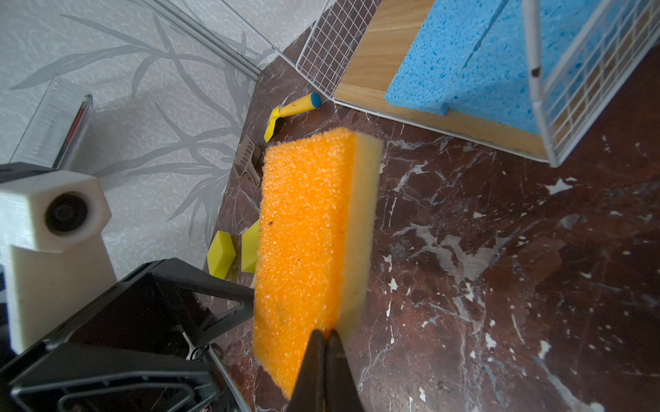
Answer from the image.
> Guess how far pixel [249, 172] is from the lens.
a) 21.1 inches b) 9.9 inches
a
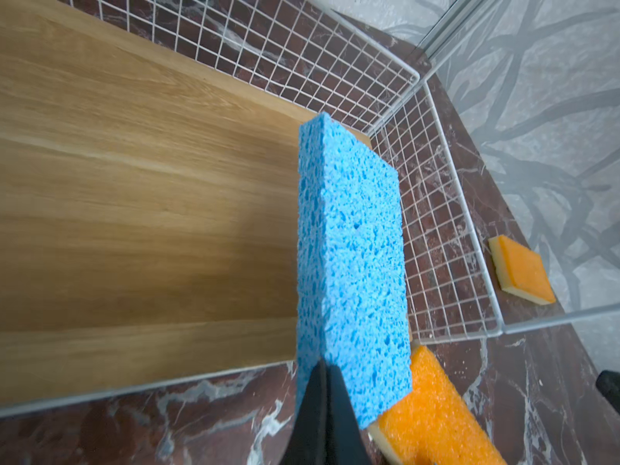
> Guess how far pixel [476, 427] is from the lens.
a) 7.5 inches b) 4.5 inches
a
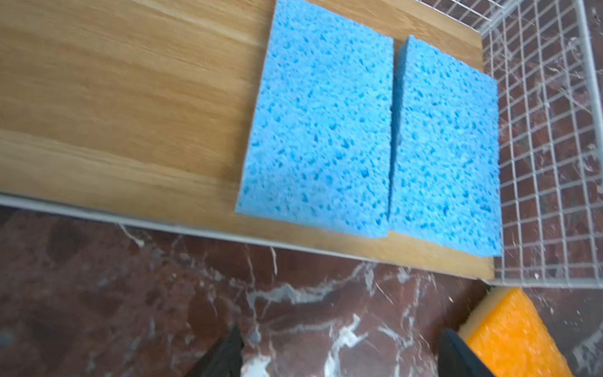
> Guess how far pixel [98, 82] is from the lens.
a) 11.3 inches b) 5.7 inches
b
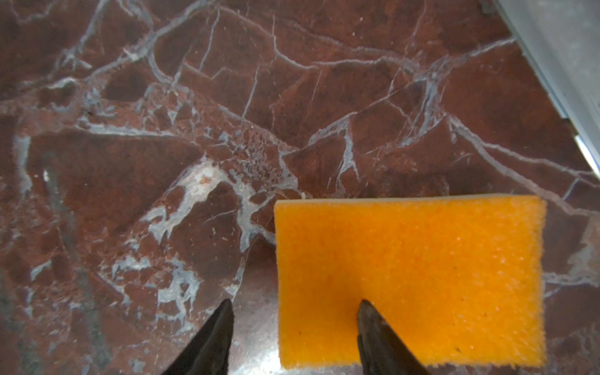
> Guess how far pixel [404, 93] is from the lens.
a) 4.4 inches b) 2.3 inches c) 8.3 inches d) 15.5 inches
a
